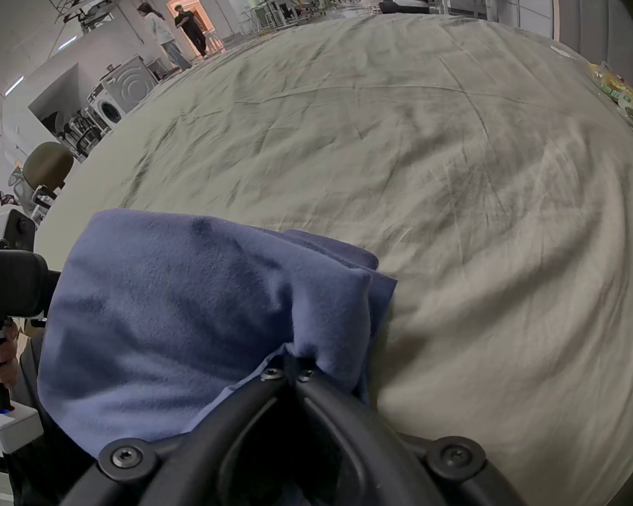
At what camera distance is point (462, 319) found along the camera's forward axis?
100 mm

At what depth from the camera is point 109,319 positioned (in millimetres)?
109

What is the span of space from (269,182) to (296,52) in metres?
0.392

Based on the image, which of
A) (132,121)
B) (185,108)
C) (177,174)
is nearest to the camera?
(177,174)

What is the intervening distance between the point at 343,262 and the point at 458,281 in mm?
61

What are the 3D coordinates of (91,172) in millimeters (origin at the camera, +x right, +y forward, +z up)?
(-619, 435, 232)

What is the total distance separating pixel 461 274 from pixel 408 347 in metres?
0.045

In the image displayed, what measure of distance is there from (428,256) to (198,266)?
119 millimetres

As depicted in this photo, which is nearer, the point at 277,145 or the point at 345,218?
the point at 345,218

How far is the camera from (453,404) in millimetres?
84

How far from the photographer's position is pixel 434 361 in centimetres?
9.6

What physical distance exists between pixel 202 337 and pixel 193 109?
0.399 metres

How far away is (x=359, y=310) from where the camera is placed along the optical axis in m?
0.091

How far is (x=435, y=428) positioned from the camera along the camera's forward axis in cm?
8.1

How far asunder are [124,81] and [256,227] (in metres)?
2.869

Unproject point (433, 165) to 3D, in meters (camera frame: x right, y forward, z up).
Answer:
(0.081, 0.145, 0.059)

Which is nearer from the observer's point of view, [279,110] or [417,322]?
[417,322]

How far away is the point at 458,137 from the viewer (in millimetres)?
153

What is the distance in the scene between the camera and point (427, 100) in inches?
7.30

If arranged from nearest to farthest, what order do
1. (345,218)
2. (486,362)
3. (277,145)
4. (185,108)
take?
(486,362) → (345,218) → (277,145) → (185,108)

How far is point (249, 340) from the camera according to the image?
0.351ft

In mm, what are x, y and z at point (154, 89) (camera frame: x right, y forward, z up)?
(-830, 867, 888)
